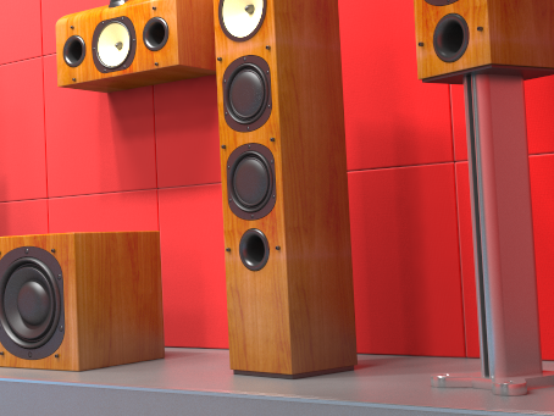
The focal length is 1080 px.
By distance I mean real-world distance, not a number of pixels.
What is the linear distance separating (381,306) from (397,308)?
5cm

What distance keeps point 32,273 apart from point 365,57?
1.08m

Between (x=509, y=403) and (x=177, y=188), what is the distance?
5.11ft

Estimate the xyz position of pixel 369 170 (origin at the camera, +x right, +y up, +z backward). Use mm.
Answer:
(247, 104, -2996)

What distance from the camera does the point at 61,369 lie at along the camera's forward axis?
2.80 metres

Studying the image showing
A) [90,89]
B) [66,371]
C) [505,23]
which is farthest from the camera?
[90,89]

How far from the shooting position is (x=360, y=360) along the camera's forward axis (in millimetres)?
2854

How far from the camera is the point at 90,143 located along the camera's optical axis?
3.58 m

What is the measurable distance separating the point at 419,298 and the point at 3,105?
1742mm

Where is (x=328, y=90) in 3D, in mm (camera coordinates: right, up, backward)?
(122, 282, -2630)

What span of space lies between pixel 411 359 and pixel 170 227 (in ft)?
3.02

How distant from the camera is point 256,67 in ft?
8.34

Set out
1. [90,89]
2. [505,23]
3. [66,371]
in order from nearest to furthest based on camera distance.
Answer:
[505,23] → [66,371] → [90,89]

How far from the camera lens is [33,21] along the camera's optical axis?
3736 millimetres

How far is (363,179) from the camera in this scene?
3004 mm

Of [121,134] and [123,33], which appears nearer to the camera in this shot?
[123,33]

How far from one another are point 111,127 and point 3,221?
0.62 m

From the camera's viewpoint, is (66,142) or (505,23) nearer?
(505,23)

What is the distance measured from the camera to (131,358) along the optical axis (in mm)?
2931

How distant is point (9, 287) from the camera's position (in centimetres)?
291

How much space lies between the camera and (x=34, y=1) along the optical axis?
373 centimetres

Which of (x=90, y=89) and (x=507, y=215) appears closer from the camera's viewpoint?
(x=507, y=215)

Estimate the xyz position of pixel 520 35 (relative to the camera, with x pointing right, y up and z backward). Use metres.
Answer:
(0.48, 0.35, -2.23)
